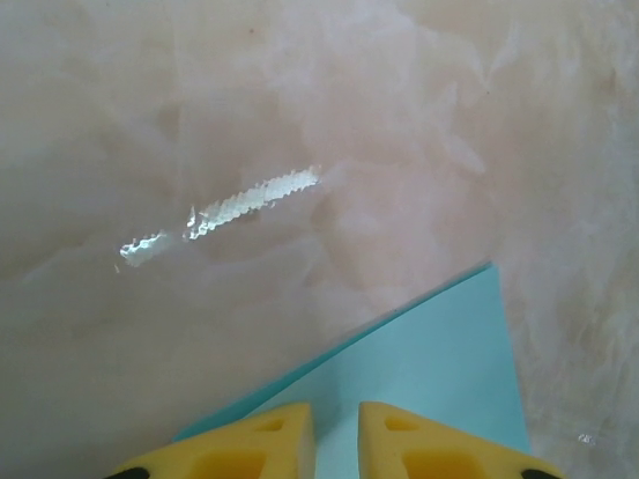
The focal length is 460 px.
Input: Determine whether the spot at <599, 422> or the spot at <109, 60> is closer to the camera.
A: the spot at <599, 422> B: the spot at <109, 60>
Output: B: the spot at <109, 60>
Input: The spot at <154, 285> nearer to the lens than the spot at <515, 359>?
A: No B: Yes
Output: B: Yes
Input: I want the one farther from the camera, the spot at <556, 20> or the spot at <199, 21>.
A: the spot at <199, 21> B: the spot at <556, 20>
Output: B: the spot at <556, 20>
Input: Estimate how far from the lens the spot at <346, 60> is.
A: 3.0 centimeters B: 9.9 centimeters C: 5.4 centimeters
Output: B: 9.9 centimeters
